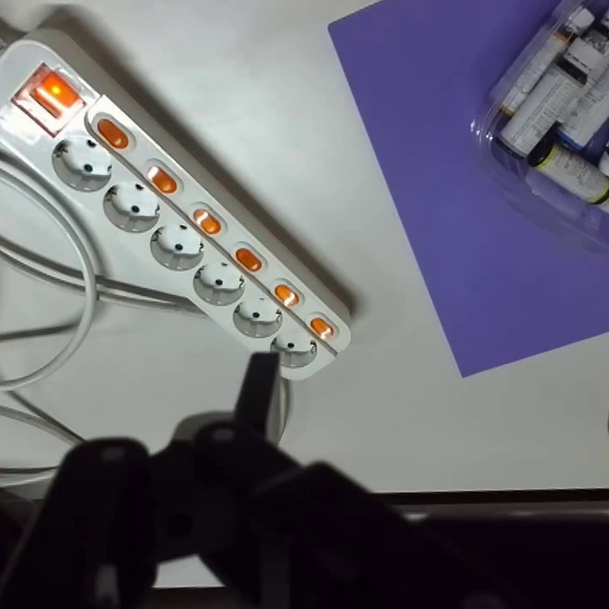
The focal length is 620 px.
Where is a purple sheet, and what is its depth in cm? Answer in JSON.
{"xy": [450, 288], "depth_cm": 52.8}
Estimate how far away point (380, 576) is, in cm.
7.6
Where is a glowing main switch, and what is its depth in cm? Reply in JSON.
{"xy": [52, 96], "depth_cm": 39.5}
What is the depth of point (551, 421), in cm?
62.5
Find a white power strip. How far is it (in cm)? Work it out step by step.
Pixel: (185, 202)
Edge pixels: (1, 55), (321, 367)
Apparent span = √((321 - 1)² + (367 - 55)²) = 447 px
Real span ≈ 31.7 cm
Distance = focal length · real span / apparent span = 620 · 31.7 / 447 = 44.0 cm
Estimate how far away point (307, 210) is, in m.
0.483
